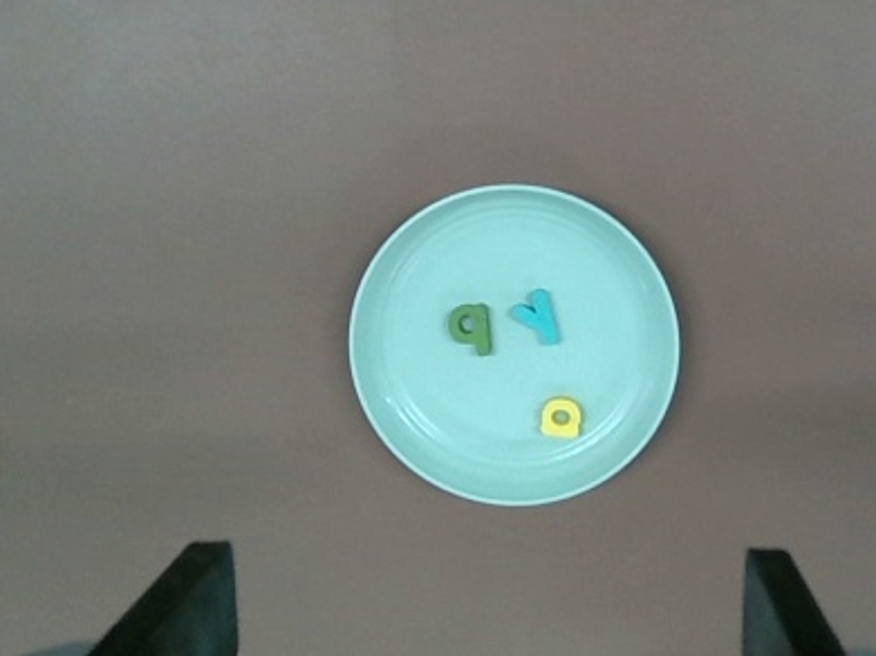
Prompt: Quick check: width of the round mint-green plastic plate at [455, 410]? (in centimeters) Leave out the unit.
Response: 19.8

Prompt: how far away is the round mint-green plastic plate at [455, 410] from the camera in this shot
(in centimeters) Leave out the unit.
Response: 55.0

